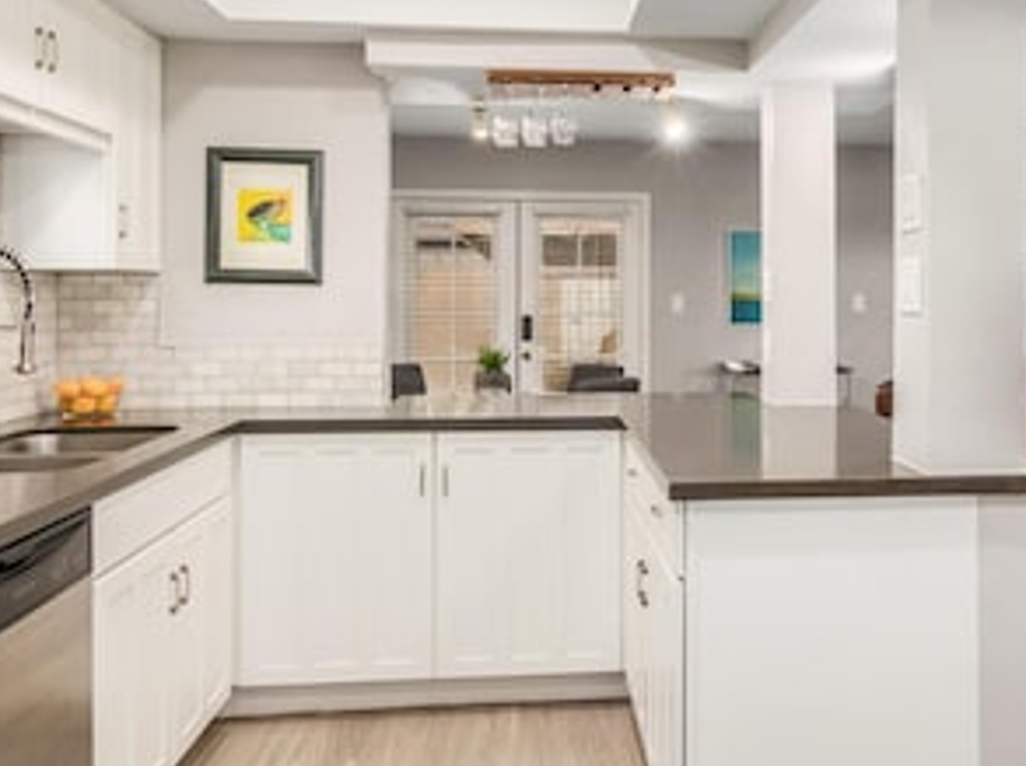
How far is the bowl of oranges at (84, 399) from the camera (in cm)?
330.1
